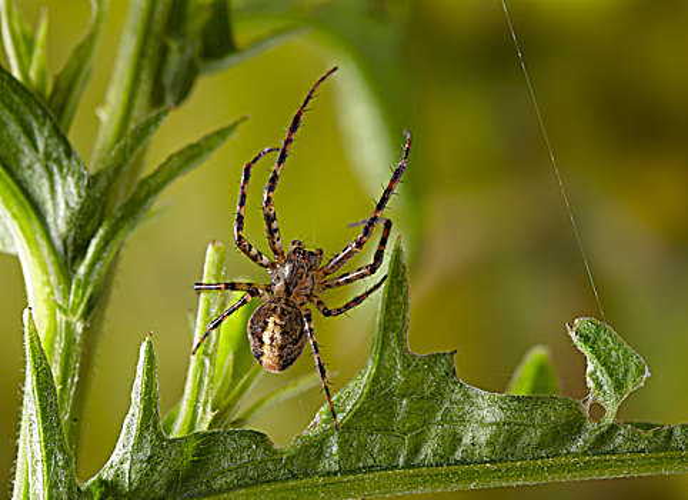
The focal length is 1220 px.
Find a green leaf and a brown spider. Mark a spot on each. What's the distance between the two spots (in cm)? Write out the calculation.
Green leaf: at (134, 215), depth ≈ 6.8 cm
Brown spider: at (297, 273), depth ≈ 8.9 cm
Difference across the image ≈ 0.9 cm
Depth difference = 8.9 − 6.8 = 2.1 cm
Distance = √(difference across the image² + depth difference²) = √(0.9² + 2.1²) = 2.3 cm
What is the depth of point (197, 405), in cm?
6.5
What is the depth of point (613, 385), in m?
0.061
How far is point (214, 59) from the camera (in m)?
0.077
